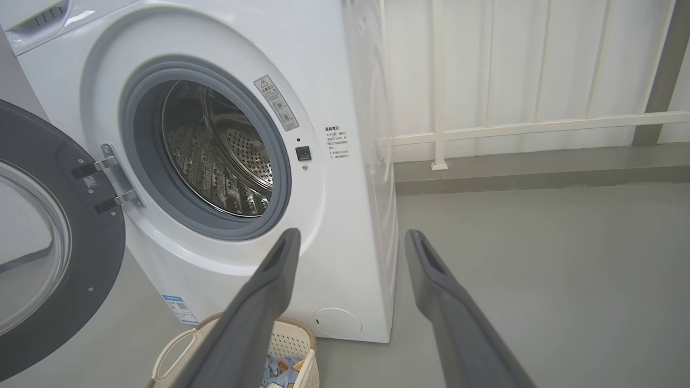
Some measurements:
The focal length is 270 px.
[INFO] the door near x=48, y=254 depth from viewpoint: 0.414 m
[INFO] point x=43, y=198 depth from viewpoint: 0.401 m
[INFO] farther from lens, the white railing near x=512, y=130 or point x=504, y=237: the white railing near x=512, y=130
